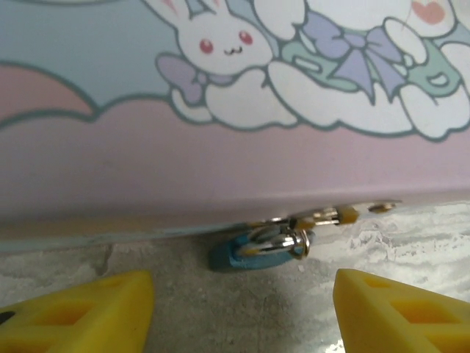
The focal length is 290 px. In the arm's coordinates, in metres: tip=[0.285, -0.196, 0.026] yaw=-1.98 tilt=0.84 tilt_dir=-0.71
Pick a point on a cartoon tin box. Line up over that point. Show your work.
Cartoon tin box: at (167, 115)
Spot straight below the gripper: (231, 285)
Gap right in the picture ≈ -0.030 m
Gap up in the picture ≈ 0.020 m
Picture right, in the arm's axes = (cos(yaw), sin(yaw)) = (cos(-1.98), sin(-1.98)) = (-0.398, -0.917)
Picture up, in the arm's axes = (-sin(yaw), cos(yaw)) = (0.917, -0.398)
Move = gap right * picture right + gap up * picture up = -0.030 * (-0.398, -0.917) + 0.020 * (0.917, -0.398) = (0.030, 0.020) m
New position = tip + move = (0.285, -0.196) + (0.030, 0.020) = (0.315, -0.176) m
Length of the move = sqrt(0.030^2 + 0.020^2) = 0.036 m
Lined up before the move (within 0.02 m)? 0.036 >= 0.02, so no
